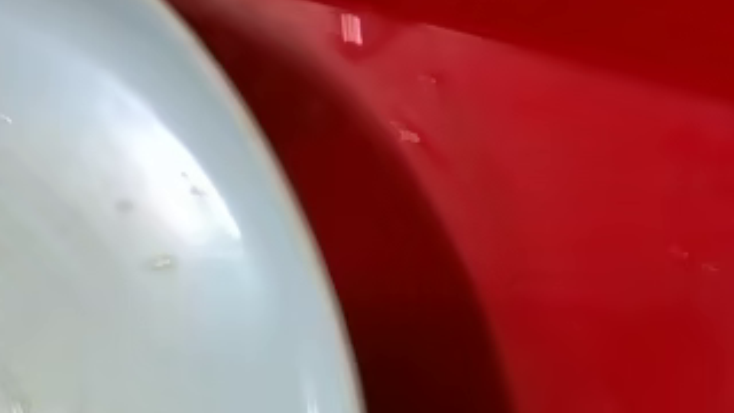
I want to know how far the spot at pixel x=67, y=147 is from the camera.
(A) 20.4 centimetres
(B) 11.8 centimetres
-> (B)
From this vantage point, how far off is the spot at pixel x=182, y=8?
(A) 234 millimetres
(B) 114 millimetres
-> (B)
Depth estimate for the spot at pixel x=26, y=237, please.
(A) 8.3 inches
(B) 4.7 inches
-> (B)
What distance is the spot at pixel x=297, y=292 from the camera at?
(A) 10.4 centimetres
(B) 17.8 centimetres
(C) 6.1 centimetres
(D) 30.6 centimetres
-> (A)
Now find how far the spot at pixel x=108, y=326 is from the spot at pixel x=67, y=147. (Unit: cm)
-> 2.9 centimetres
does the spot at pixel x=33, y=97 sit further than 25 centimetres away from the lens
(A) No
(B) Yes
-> (A)
